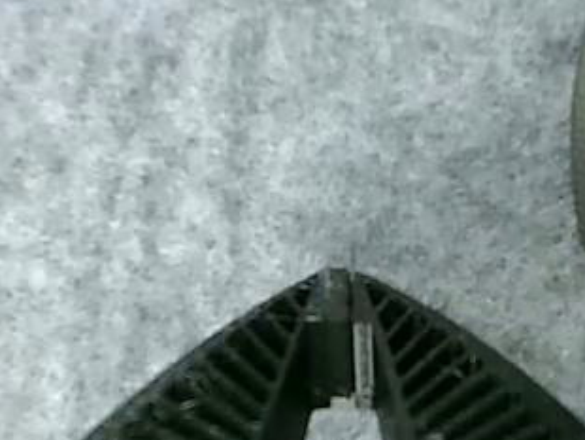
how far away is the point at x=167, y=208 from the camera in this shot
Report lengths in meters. Depth: 0.128 m.
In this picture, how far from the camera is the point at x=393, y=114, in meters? The camera is 0.119 m from the point at x=393, y=114.
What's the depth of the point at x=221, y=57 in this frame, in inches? The depth is 4.7 in.
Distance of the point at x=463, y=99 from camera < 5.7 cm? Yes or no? no
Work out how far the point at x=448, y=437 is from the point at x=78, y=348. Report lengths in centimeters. Around 6.5 cm, point to point.
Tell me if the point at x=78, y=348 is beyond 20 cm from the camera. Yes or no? no
